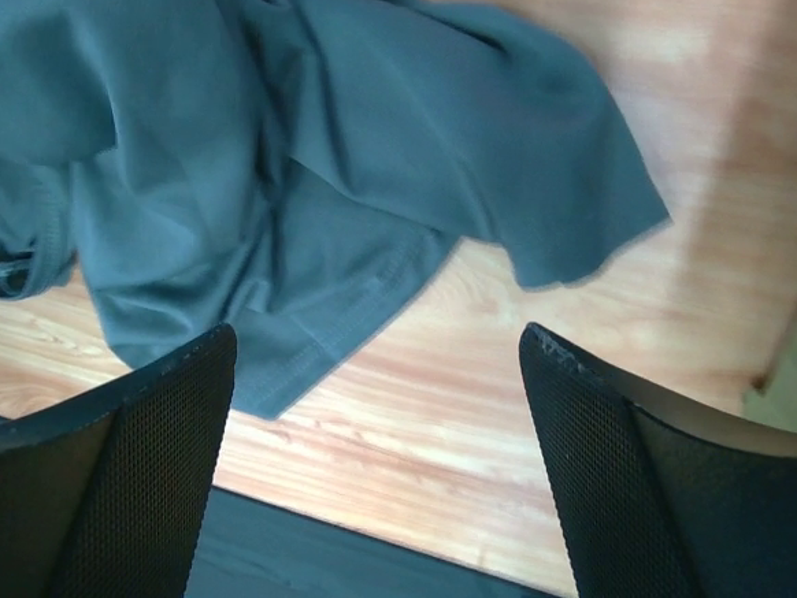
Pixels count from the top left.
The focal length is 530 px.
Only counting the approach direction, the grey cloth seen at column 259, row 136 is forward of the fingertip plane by 4.2 inches.
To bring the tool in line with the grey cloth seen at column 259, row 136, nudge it left.
